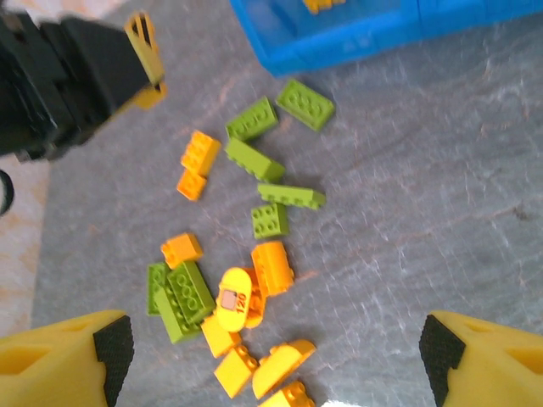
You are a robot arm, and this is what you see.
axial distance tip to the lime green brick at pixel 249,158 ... 270 millimeters
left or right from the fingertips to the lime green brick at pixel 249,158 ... left
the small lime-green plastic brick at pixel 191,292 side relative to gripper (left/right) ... left
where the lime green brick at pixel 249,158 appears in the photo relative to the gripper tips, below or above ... above
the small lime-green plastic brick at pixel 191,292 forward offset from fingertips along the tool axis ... 225 millimeters
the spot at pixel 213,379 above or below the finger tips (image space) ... below
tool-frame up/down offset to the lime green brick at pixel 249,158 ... down: 43 millimeters
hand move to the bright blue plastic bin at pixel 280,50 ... right: 5 millimeters, up: 63 millimeters and forward: 289 millimeters
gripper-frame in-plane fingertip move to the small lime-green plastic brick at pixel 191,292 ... left: 96 millimeters and down: 186 millimeters
